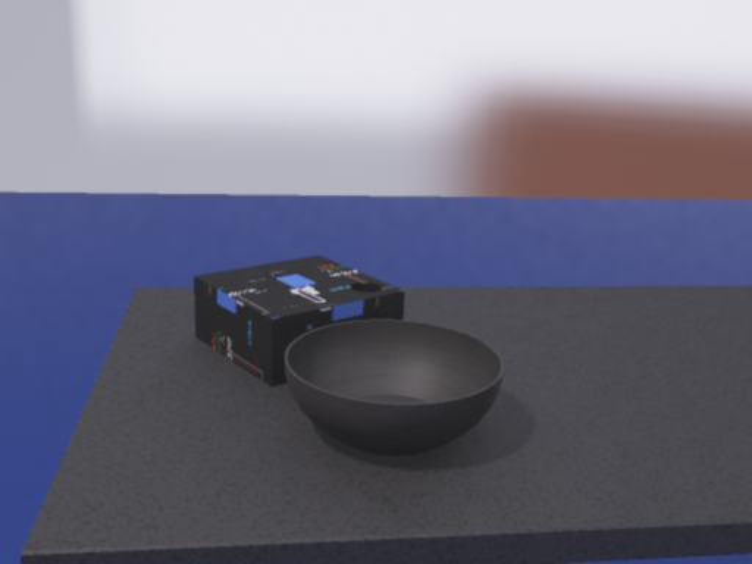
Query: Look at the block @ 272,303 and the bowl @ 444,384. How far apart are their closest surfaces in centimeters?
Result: 3.6
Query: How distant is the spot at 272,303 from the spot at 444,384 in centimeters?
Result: 18.4
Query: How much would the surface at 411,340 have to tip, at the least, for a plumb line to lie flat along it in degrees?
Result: 13
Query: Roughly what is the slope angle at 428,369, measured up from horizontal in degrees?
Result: 53
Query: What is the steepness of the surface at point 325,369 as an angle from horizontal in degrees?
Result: 57
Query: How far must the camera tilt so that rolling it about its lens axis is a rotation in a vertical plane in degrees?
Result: 17
